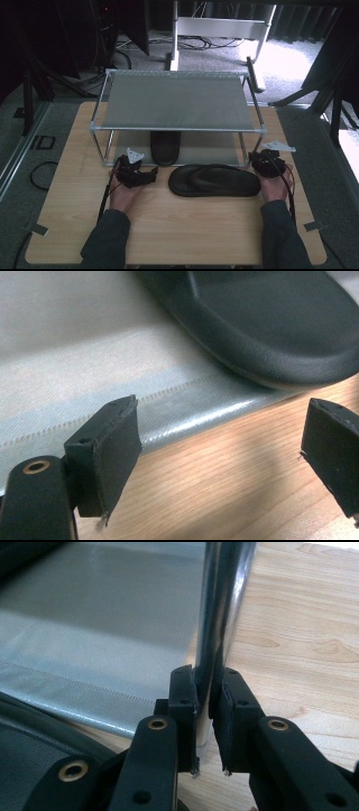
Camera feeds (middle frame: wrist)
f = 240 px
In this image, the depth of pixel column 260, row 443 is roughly 4.7 in.
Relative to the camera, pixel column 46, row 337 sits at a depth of 6.1 in.
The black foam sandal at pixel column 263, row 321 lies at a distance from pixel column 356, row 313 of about 2.1 in.
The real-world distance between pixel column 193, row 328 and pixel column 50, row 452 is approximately 3.5 in.
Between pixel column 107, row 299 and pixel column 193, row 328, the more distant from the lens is pixel column 107, row 299.
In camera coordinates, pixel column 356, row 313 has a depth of 4.8 in.
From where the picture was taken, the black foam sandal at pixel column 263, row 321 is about 4.7 in away.
